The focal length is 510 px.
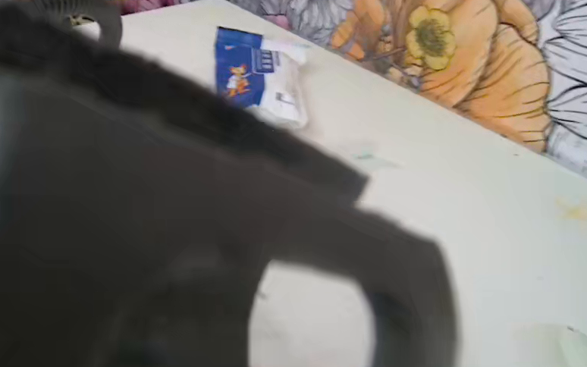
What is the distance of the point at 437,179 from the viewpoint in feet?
1.469

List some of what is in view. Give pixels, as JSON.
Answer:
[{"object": "black U-shaped microphone clip", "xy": [133, 274]}]

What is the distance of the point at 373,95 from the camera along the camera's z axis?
54.6 centimetres

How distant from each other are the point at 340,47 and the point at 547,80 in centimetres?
23.2

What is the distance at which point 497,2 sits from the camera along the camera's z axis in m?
0.516

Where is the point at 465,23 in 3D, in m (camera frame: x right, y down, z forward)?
(0.159, -0.147, 0.543)

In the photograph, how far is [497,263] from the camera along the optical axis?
382 millimetres

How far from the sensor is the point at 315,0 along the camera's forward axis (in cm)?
65.9

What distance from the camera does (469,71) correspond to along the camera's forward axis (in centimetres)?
55.7

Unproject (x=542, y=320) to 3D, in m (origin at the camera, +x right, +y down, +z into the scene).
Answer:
(0.141, 0.075, 0.348)

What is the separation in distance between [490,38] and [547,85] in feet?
0.206

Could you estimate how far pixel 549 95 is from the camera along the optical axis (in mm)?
515

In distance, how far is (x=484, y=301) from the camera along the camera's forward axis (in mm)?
351
